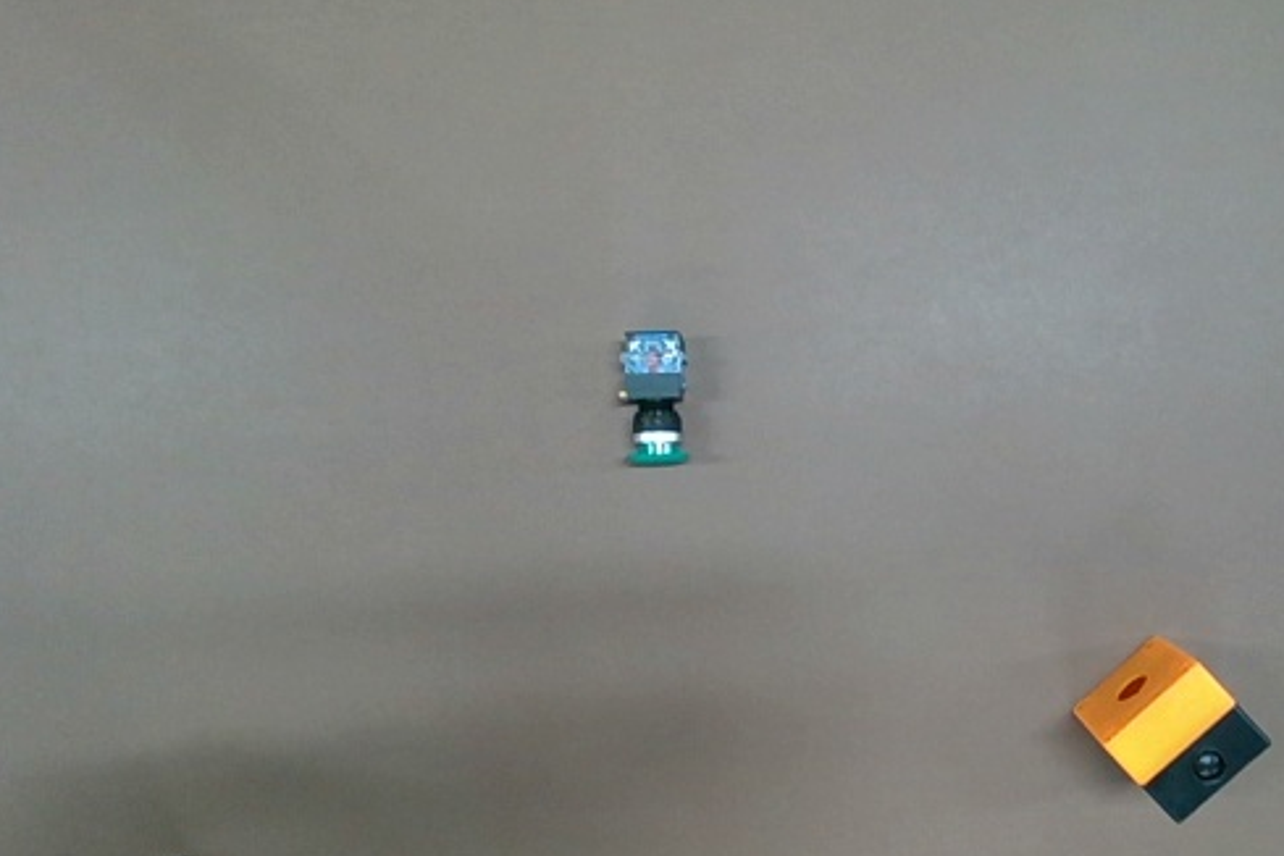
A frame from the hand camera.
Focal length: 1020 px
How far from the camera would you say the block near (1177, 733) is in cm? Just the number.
57.1
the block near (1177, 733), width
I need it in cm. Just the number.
9.0
